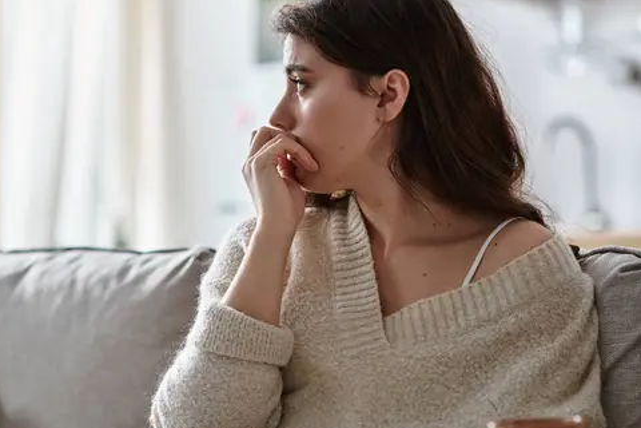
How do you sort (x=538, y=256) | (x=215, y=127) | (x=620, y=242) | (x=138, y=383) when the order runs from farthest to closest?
(x=215, y=127) → (x=620, y=242) → (x=138, y=383) → (x=538, y=256)

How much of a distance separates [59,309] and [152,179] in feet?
7.19

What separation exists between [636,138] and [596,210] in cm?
27

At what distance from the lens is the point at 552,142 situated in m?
4.47

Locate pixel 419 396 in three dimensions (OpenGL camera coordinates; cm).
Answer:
(13, -25, -177)

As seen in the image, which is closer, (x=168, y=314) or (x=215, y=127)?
(x=168, y=314)

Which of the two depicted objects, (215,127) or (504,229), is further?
(215,127)

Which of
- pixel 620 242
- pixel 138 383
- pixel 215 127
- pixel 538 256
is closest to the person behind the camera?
pixel 538 256

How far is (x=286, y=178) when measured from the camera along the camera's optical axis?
1.92 meters

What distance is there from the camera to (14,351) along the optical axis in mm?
2304

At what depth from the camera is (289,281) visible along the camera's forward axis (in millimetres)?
1919

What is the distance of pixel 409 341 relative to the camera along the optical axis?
71.0 inches

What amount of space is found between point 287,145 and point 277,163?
0.13ft

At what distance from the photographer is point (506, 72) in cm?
452

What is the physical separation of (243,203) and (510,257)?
3.08 m

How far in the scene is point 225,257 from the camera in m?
1.94

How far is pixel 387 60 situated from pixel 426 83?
68 mm

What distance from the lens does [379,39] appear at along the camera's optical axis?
1866mm

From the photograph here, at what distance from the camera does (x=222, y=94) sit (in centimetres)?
495

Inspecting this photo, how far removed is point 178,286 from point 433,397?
1.94 feet

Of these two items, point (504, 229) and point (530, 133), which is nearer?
point (504, 229)

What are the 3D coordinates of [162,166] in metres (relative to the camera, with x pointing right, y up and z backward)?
(-0.54, 0.16, -4.46)

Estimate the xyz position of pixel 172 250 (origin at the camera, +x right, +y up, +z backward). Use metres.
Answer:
(-0.26, -0.07, -2.32)
